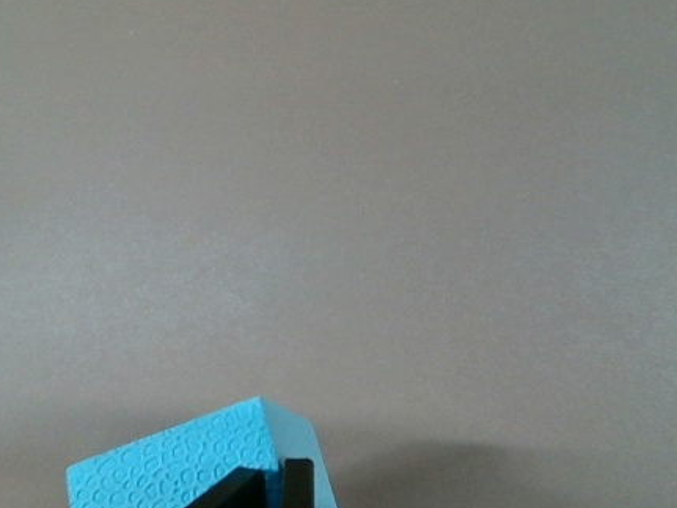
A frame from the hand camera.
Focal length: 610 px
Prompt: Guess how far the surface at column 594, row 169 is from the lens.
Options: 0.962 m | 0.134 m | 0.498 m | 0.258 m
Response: 0.258 m

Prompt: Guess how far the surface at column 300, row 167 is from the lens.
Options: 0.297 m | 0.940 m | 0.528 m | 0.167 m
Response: 0.297 m

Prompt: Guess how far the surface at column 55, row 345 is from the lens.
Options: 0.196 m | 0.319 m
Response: 0.319 m

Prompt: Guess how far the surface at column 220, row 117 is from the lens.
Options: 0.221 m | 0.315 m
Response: 0.315 m

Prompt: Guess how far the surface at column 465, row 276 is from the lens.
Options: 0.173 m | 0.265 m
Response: 0.265 m

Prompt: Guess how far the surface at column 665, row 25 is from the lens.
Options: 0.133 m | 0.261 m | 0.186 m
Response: 0.261 m

